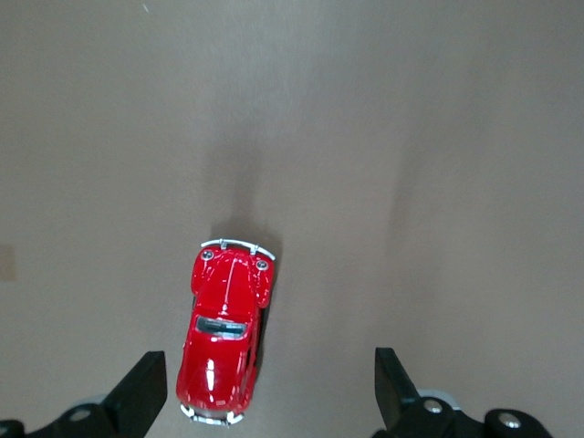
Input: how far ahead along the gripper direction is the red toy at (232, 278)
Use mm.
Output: 28 mm in the pointing direction.
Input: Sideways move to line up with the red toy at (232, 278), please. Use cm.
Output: Maybe 2.3 cm to the left.
